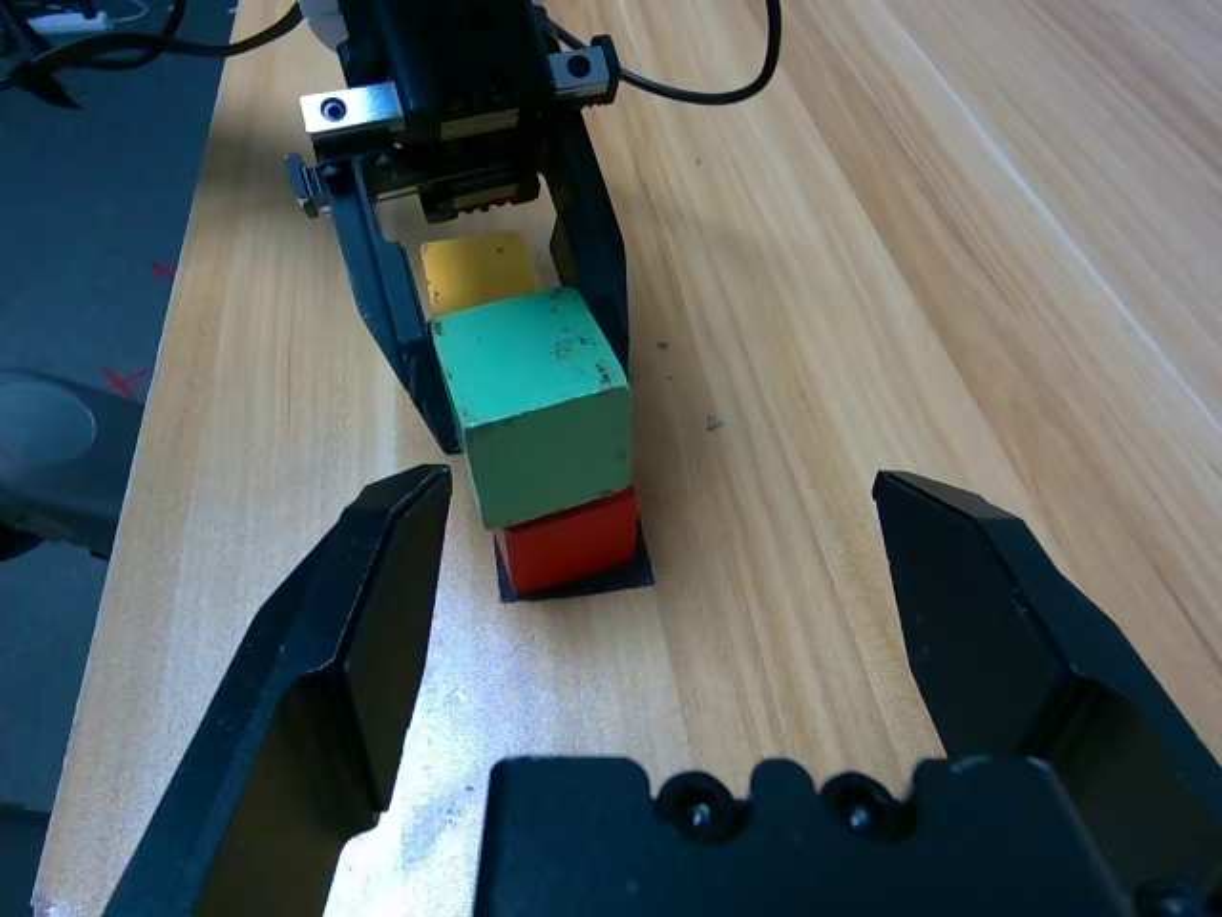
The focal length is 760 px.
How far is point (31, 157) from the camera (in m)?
1.55
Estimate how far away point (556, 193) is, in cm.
22.4
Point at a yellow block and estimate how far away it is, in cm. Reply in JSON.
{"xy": [472, 268], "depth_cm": 27.0}
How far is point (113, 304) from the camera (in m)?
1.29
